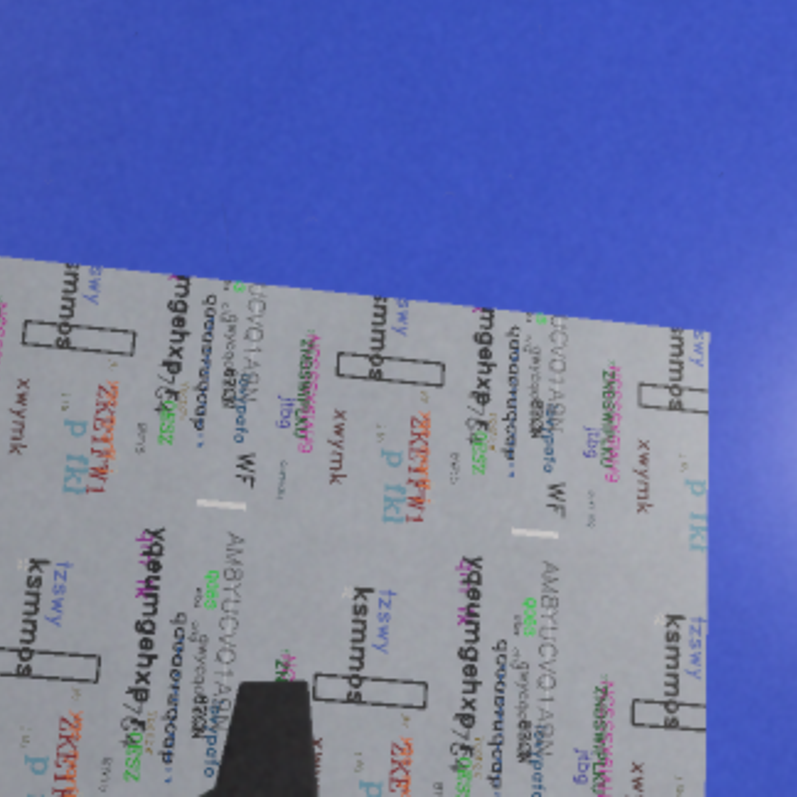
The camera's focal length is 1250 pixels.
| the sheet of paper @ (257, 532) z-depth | 42.2 cm |
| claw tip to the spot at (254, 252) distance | 31.9 cm |
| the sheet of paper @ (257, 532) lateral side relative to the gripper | left |
